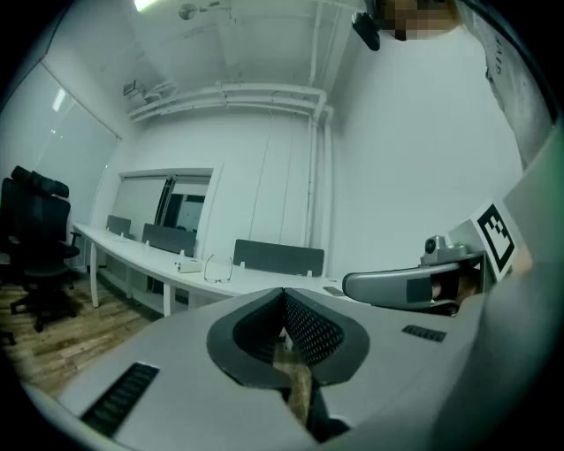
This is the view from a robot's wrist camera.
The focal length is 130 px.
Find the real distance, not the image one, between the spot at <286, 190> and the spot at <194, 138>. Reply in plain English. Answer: Around 5.2 feet.
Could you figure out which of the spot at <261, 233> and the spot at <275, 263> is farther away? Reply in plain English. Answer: The spot at <261, 233> is farther.
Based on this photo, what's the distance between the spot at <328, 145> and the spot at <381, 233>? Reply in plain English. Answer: About 4.1 feet, straight-line.
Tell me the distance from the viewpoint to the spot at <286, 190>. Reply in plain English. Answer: It's 4.7 feet away.
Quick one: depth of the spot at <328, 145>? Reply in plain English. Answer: The depth is 4.8 feet.
